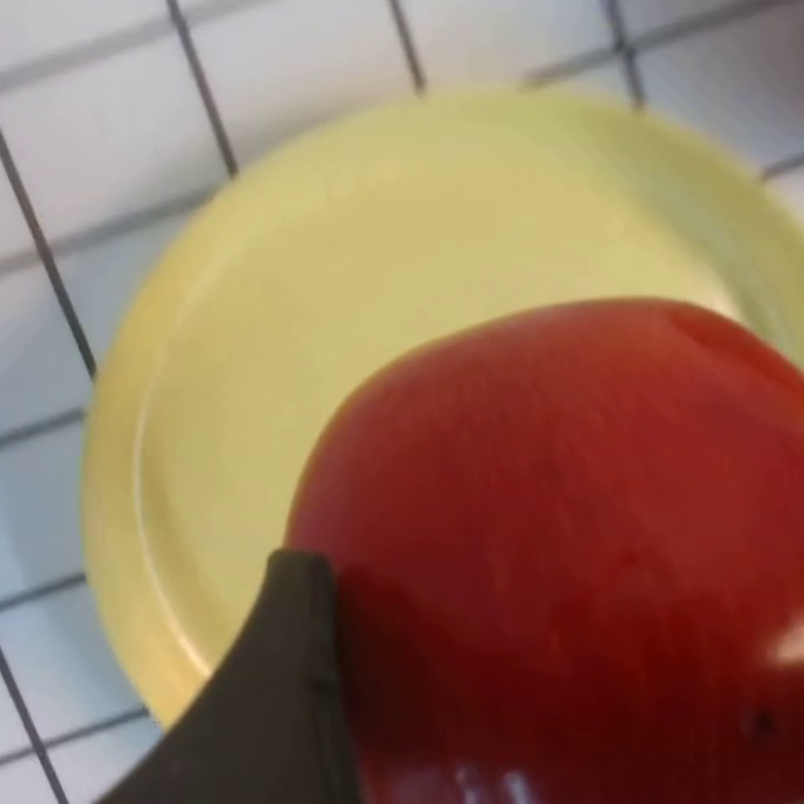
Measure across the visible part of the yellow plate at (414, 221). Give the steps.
Physical size ≈ 17.6 cm
Edges: (84, 517), (719, 152)
Size in the image = √((719 - 84)² + (517 - 152)²) = 732 px
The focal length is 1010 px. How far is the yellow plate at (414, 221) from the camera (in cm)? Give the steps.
Distance = focal length × physical size / size in the image = 1010 × 17.6 / 732 = 24.3 cm
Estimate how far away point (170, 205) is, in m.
0.253
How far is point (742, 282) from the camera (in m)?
0.247
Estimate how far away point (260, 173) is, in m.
0.243
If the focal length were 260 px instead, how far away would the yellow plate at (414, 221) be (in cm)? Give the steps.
Distance = focal length × physical size / size in the image = 260 × 17.6 / 732 = 6.3 cm
